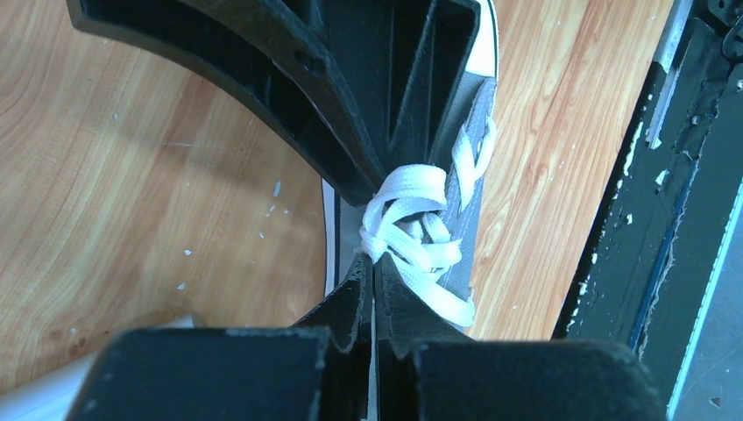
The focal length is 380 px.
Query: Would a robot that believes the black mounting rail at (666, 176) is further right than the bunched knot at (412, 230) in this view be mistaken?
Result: no
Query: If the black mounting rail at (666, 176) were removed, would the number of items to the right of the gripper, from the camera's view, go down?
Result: yes
